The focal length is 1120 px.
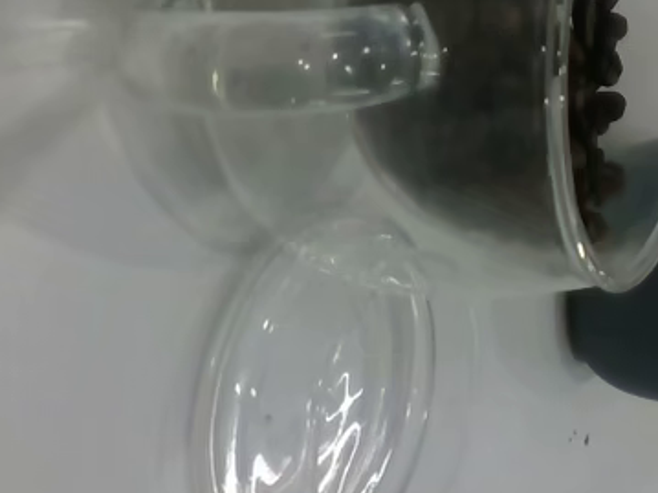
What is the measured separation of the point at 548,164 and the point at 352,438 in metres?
0.134

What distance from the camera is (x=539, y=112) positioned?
16.0 cm

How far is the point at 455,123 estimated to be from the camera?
173mm

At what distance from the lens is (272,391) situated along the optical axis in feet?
0.814

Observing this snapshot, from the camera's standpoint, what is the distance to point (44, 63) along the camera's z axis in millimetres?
188

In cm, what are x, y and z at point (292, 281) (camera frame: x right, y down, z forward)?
(-0.8, 0.8, 24.8)

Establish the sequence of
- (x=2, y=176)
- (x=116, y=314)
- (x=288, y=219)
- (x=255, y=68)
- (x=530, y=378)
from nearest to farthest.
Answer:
1. (x=255, y=68)
2. (x=2, y=176)
3. (x=116, y=314)
4. (x=288, y=219)
5. (x=530, y=378)

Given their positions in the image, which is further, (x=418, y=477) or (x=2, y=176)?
(x=418, y=477)

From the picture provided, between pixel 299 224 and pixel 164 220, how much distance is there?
0.040 meters

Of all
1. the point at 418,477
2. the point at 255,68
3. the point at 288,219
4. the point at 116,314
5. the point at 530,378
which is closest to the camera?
the point at 255,68

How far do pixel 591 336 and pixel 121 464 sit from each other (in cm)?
21.0

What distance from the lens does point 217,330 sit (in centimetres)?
23.2

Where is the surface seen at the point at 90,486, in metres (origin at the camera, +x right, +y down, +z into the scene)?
(-0.043, 0.044, 0.209)

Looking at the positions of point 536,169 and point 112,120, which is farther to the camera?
point 112,120

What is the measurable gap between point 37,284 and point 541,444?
0.247 m

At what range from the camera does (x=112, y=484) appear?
0.213 meters

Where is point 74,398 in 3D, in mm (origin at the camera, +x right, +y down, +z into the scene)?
(-44, 27, 202)

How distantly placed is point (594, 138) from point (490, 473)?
171 millimetres

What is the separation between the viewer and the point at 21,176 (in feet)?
0.613

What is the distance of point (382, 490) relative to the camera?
0.299 m

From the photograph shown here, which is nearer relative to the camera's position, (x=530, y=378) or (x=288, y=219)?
(x=288, y=219)

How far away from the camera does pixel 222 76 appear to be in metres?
0.152
